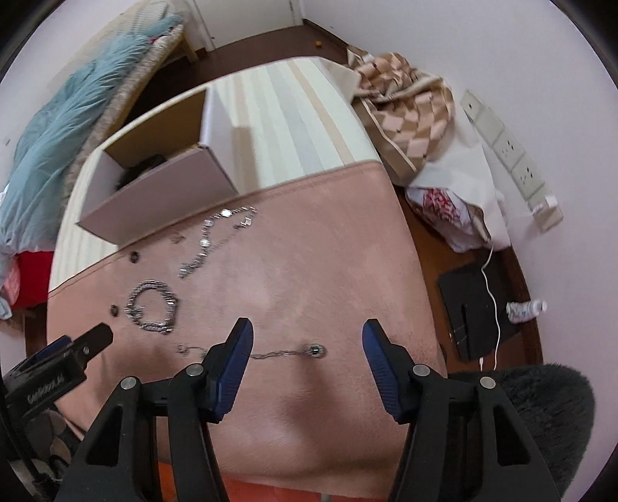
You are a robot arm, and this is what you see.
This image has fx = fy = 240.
1. Relative to the camera, is the spot at pixel <319, 359> nearer than the spot at pixel <400, 103>?
yes
2. Could you work out the distance between the spot at pixel <323, 226> and the spot at pixel <349, 414>? (Unit: millimeters) Roughly is fine. Number only.
151
3. distance from camera to the spot at pixel <323, 226>? (Unit: millimeters) Roughly is fine. Number only.
197
